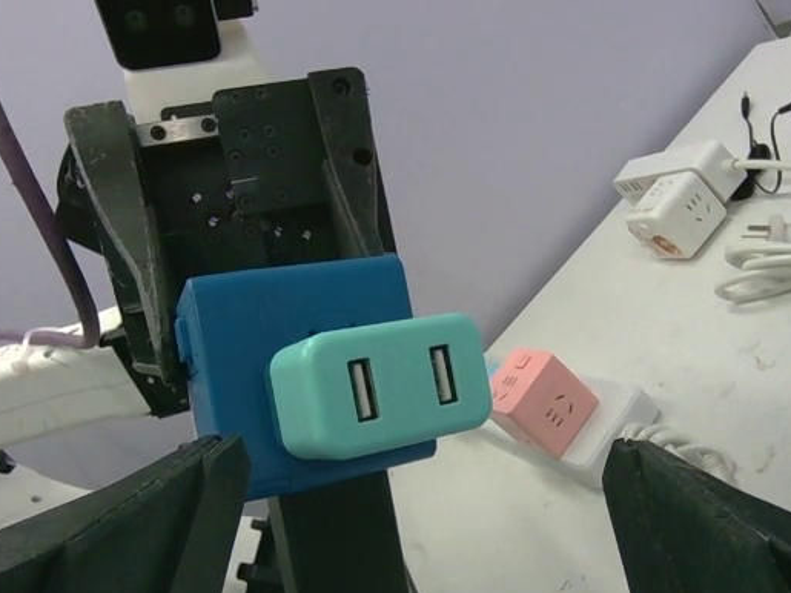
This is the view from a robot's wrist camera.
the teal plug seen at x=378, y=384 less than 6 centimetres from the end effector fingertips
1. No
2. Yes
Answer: 2
